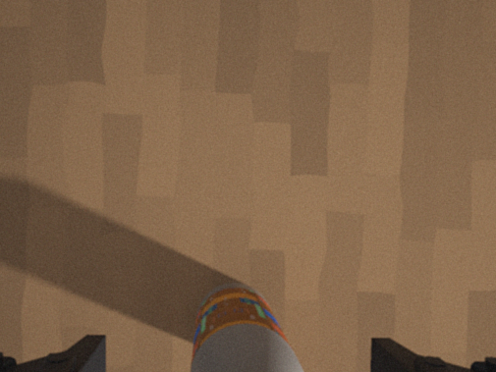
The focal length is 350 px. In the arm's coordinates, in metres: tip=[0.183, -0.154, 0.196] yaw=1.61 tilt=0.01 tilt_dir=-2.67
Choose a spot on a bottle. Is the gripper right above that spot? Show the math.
Bottle: pixel (240, 338)
Going straight down, the gripper lands at: (220, 255)
Offset right in the picture ≈ 0.007 m
Offset up in the picture ≈ -0.023 m
Picture right, in the arm's axes = (cos(yaw), sin(yaw)) = (cos(1.61), sin(1.61)) = (-0.039, 0.999)
Picture up, in the arm's axes = (-sin(yaw), cos(yaw)) = (-0.999, -0.039)
Move = offset right * picture right + offset up * picture up = 0.007 * (-0.039, 0.999) + (-0.023) * (-0.999, -0.039) = (0.023, 0.008) m
Target = tip + move = (0.183, -0.154) + (0.023, 0.008) = (0.206, -0.146) m
Length of the move = sqrt(0.023^2 + 0.008^2) = 0.024 m
Lined up (within 0.02 m)? 0.024 >= 0.02, so no
